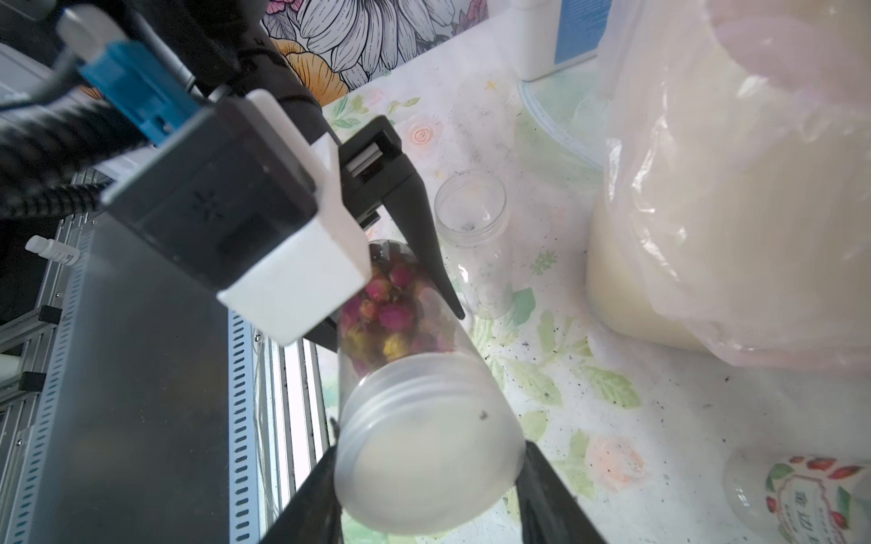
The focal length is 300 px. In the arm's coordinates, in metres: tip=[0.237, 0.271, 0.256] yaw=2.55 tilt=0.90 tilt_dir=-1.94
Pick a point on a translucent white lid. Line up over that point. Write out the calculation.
Translucent white lid: pixel (423, 448)
Spot straight below the gripper: (429, 458)
Error right in the picture ≈ 0.004 m
Error up in the picture ≈ 0.004 m
Picture right, in the arm's axes = (cos(yaw), sin(yaw)) = (cos(2.55), sin(2.55)) = (-0.830, 0.558)
Picture up, in the arm's axes = (-sin(yaw), cos(yaw)) = (-0.558, -0.830)
Move = error right * picture right + error up * picture up = 0.004 * (-0.830, 0.558) + 0.004 * (-0.558, -0.830) = (-0.006, -0.001) m
Target = tip + move = (0.237, 0.271) + (-0.006, -0.001) = (0.231, 0.270) m
Length of the move = sqrt((-0.006)^2 + (-0.001)^2) = 0.006 m
Lined up already (within 0.02 m)? 0.006 < 0.02, so yes
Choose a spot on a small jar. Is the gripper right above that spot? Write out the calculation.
Small jar: pixel (471, 207)
Spot straight below the gripper: (429, 458)
Error right in the picture ≈ 0.009 m
Error up in the picture ≈ 0.137 m
Picture right, in the arm's axes = (cos(yaw), sin(yaw)) = (cos(2.55), sin(2.55)) = (-0.830, 0.558)
Picture up, in the arm's axes = (-sin(yaw), cos(yaw)) = (-0.558, -0.830)
Move = error right * picture right + error up * picture up = 0.009 * (-0.830, 0.558) + 0.137 * (-0.558, -0.830) = (-0.084, -0.109) m
Target = tip + move = (0.237, 0.271) + (-0.084, -0.109) = (0.153, 0.162) m
Length of the move = sqrt((-0.084)^2 + (-0.109)^2) = 0.138 m
Lined up (within 0.02 m)? 0.138 >= 0.02, so no
